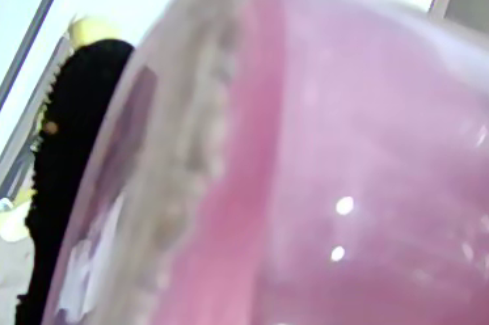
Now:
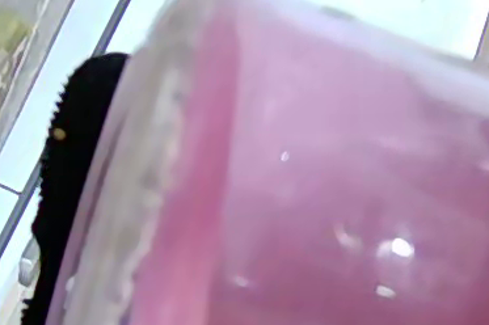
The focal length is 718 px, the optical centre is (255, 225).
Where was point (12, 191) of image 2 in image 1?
out of view
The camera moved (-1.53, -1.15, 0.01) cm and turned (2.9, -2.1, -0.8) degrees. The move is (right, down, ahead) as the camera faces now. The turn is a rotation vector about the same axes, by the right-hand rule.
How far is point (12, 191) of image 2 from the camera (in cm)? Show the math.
Same point in image 1: out of view, so can't triangulate
Depth ≈ 56.5 cm
